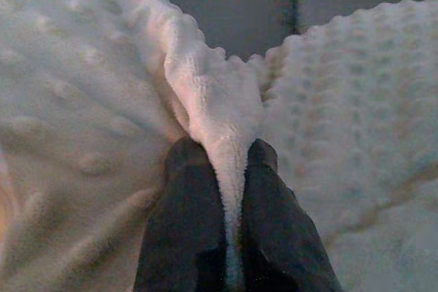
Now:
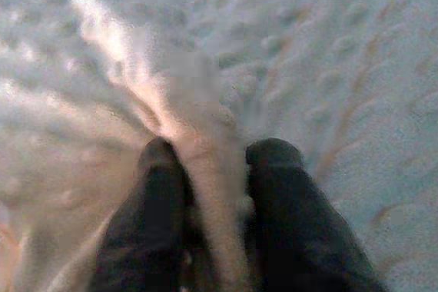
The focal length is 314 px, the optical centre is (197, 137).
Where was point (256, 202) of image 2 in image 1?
on the gripper
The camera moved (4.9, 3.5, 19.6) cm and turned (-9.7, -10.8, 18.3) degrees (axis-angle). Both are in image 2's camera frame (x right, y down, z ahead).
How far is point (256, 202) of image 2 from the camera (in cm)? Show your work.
Same point in image 1: it moves with the camera, so can't triangulate
Estimated depth ≈ 6.7 cm
